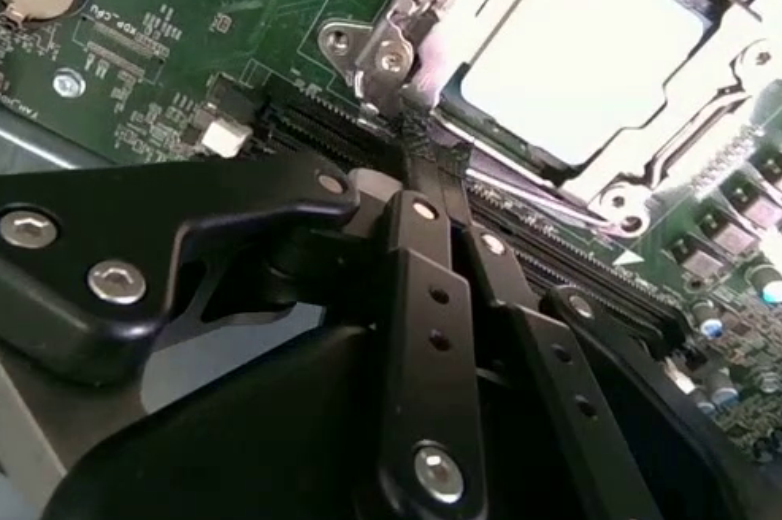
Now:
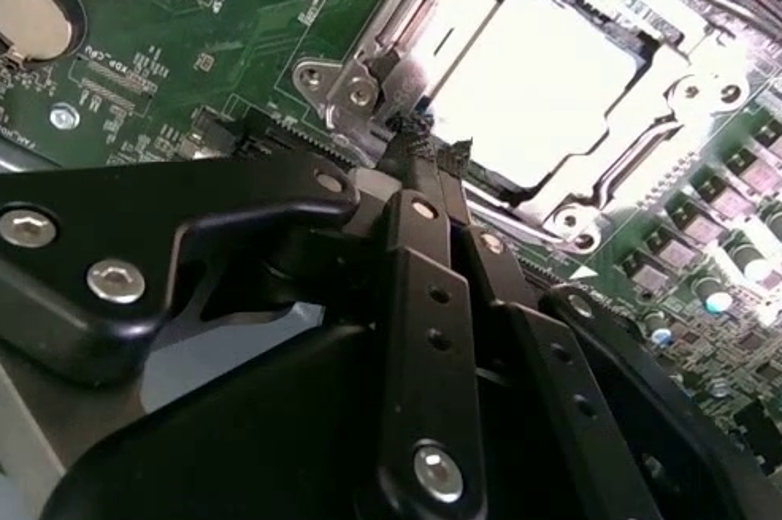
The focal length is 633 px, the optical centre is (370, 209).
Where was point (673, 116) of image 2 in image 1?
[739, 86]
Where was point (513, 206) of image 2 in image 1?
[556, 185]
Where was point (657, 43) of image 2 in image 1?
[727, 2]
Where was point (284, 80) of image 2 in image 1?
[309, 43]
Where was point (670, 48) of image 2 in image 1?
[741, 8]
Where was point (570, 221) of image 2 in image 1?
[618, 202]
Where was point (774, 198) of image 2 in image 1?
out of view
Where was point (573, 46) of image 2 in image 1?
[633, 5]
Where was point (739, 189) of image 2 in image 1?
out of view
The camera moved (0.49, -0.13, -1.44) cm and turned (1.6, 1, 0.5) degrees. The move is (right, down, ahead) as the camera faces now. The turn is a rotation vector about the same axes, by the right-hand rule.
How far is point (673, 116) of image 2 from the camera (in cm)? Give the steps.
Match in image 1: (739, 86)
Lens distortion: small
With the camera's turn undone = (739, 86) rotated by (-1.6, -1, -0.5) degrees = (722, 102)
Disparity in x = 722 - 673 = 49 px
Pixels from centre = 722 - 370 = 352 px
Depth = (focal length × move right - pixels from centre × move ahead) / disparity = (633 × 0.49 - 352 × (-1.44)) / 49 = (310.17 - (-506.88)) / 49 = 817.05 / 49 = 16.7 cm
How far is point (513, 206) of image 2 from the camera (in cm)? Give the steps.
Match in image 1: (556, 185)
Lens distortion: small
With the camera's turn undone = (556, 185) rotated by (-1.6, -1, -0.5) degrees = (544, 201)
Disparity in x = 544 - 513 = 31 px
Pixels from centre = 544 - 370 = 174 px
Depth = (focal length × move right - pixels from centre × move ahead) / disparity = (633 × 0.49 - 174 × (-1.44)) / 31 = (310.17 - (-250.56)) / 31 = 560.73 / 31 = 18.1 cm
